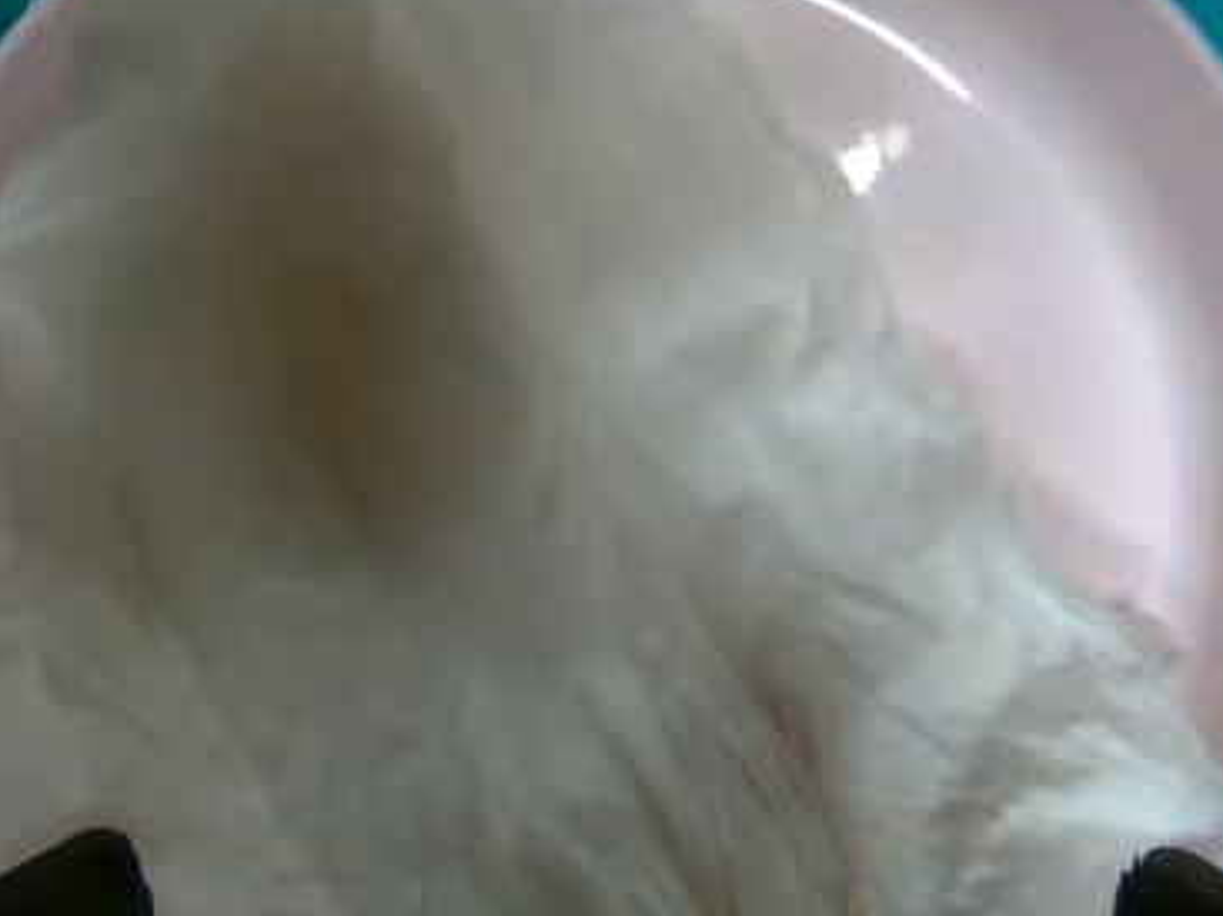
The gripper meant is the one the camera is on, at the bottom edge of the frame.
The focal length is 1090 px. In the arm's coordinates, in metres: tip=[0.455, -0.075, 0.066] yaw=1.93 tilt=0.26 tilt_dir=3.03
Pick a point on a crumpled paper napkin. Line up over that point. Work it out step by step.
Crumpled paper napkin: at (506, 640)
Where the gripper would land: (587, 686)
Offset right in the image ≈ -0.011 m
Offset up in the image ≈ 0.006 m
Image right, in the arm's axes = (cos(yaw), sin(yaw)) = (cos(1.93), sin(1.93)) = (-0.352, 0.936)
Image up, in the arm's axes = (-sin(yaw), cos(yaw)) = (-0.936, -0.352)
Move = offset right · image right + offset up · image up = -0.011 · (-0.352, 0.936) + 0.006 · (-0.936, -0.352) = (-0.002, -0.012) m
Goal = tip + move = (0.455, -0.075) + (-0.002, -0.012) = (0.453, -0.087) m
Length of the move = √((-0.002)² + (-0.012)²) = 0.012 m
Lined up before moving (within 0.02 m)? 0.012 < 0.02, so yes
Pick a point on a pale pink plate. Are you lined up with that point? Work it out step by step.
Pale pink plate: at (1137, 305)
Where the gripper would land: (587, 686)
Offset right in the image ≈ 0.078 m
Offset up in the image ≈ 0.049 m
Image right, in the arm's axes = (cos(yaw), sin(yaw)) = (cos(1.93), sin(1.93)) = (-0.352, 0.936)
Image up, in the arm's axes = (-sin(yaw), cos(yaw)) = (-0.936, -0.352)
Move = offset right · image right + offset up · image up = 0.078 · (-0.352, 0.936) + 0.049 · (-0.936, -0.352) = (-0.073, 0.056) m
Goal = tip + move = (0.455, -0.075) + (-0.073, 0.056) = (0.382, -0.019) m
Length of the move = √((-0.073)² + 0.056²) = 0.092 m
Lined up (within 0.02 m)? 0.092 ≥ 0.02, so no
